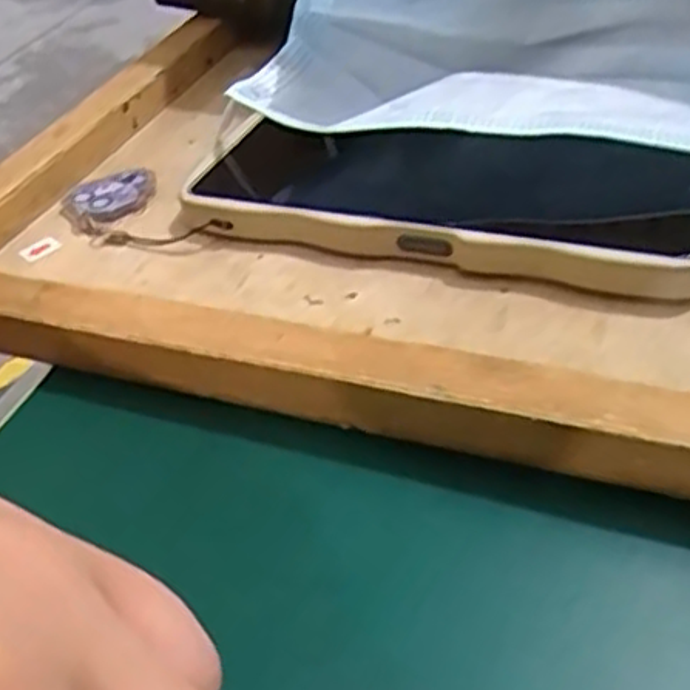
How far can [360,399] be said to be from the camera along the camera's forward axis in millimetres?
216

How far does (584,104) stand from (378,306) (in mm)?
92

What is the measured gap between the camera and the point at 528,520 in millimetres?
203

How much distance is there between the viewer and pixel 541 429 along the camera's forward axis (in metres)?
0.198

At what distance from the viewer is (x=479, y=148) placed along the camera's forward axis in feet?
0.962

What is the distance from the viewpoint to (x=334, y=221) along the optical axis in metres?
0.273

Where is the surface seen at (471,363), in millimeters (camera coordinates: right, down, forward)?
(29, 4, 211)

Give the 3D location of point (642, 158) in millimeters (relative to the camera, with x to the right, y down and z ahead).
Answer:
(85, -53, 257)

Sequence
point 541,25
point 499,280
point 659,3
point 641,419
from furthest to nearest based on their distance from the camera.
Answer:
point 541,25 → point 659,3 → point 499,280 → point 641,419

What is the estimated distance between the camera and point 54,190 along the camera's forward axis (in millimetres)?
325

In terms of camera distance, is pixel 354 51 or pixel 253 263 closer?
pixel 253 263

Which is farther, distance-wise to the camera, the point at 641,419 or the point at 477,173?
the point at 477,173

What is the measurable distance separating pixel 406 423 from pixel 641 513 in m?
0.055

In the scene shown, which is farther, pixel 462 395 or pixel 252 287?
pixel 252 287

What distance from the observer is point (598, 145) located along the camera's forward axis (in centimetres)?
25.9

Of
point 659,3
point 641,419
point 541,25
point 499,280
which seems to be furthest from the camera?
point 541,25

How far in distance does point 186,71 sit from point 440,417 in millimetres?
239

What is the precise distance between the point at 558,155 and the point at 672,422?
0.359 ft

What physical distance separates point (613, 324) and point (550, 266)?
2.4 cm

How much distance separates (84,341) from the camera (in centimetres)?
24.7

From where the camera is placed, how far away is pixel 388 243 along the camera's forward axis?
269 millimetres

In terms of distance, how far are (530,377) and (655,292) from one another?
0.180 ft

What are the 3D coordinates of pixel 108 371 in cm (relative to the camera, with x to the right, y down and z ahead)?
(-6.3, 0.7, 24.8)
